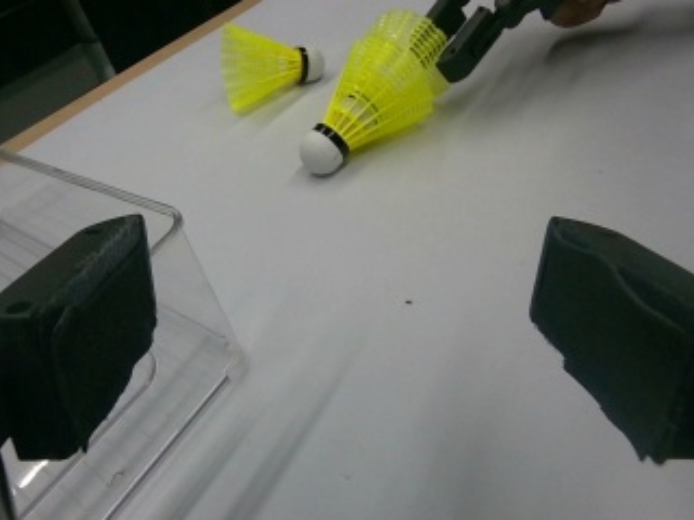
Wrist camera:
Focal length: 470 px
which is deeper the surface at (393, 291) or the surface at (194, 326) surface at (393, 291)
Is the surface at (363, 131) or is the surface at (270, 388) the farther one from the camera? surface at (363, 131)
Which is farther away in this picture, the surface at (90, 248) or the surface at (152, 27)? surface at (152, 27)
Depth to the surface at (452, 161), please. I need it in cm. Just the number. 27.9
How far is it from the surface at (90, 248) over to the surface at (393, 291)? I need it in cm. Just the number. 15.1
